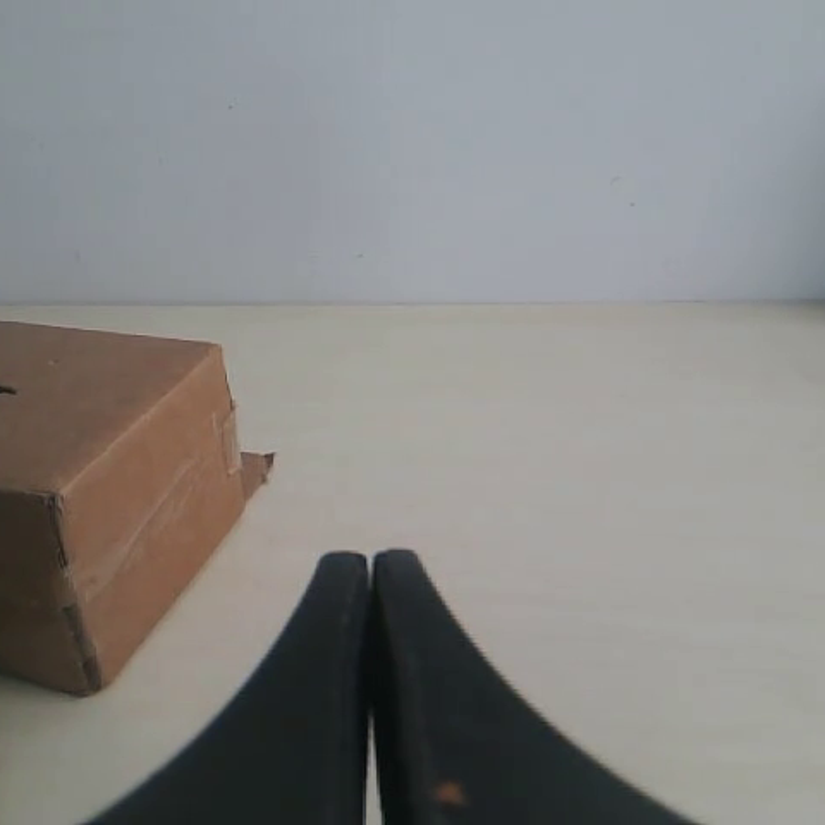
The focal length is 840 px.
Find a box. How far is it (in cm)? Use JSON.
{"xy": [24, 482], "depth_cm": 33.0}
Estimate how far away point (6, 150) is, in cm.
72.3
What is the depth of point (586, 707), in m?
0.356
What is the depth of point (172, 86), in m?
0.673
